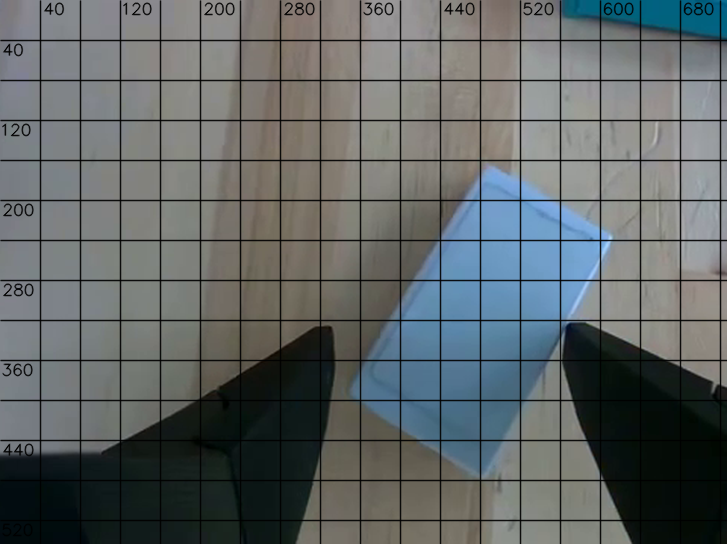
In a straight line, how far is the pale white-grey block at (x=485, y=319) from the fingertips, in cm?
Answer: 0.9
